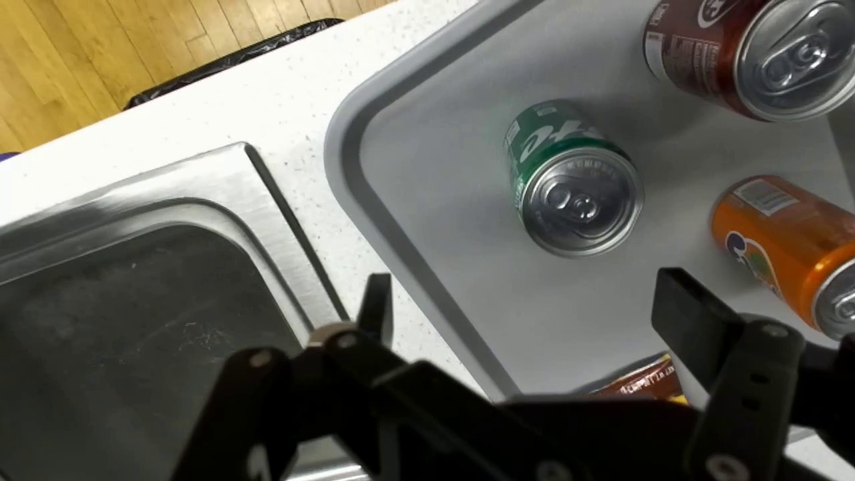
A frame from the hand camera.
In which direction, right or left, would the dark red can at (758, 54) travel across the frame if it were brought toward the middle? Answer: left
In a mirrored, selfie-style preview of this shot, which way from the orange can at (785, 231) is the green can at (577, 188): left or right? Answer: right
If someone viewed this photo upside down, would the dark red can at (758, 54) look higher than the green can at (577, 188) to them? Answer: no
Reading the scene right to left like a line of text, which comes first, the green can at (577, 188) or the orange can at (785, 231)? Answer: the orange can
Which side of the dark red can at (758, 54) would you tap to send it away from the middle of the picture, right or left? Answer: left
